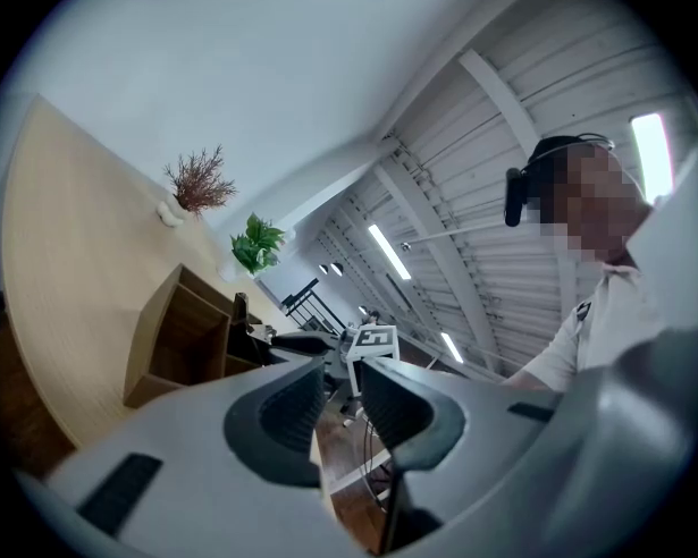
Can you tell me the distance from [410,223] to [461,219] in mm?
979

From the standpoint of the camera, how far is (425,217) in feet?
7.009

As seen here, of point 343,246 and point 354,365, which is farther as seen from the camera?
point 343,246

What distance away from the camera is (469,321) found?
2579 mm

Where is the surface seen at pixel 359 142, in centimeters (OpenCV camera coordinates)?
(11.6, -153.7, 160.7)

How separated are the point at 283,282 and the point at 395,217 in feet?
9.891

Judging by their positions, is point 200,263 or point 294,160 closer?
point 200,263

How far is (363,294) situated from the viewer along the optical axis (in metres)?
4.710

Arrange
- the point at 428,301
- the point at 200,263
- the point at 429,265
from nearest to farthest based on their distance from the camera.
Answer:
the point at 200,263 → the point at 429,265 → the point at 428,301

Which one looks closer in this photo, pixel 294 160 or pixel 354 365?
pixel 354 365

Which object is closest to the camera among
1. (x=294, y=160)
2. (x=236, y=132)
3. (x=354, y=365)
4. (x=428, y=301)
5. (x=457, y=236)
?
(x=354, y=365)

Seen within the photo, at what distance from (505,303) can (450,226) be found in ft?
5.190

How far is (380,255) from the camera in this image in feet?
12.901

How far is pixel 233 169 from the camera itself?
0.764 metres

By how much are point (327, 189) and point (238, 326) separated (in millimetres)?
1714

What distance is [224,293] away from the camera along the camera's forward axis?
19.65 inches

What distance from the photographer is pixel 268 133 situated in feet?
2.300

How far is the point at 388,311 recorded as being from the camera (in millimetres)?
4744

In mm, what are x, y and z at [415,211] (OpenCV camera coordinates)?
(889, -894, 2091)

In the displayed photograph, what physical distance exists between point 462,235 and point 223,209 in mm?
2745

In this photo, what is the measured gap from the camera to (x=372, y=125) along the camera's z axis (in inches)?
54.60

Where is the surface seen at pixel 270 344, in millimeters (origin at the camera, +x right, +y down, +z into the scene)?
(-122, 103, 245)

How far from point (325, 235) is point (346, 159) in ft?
9.431
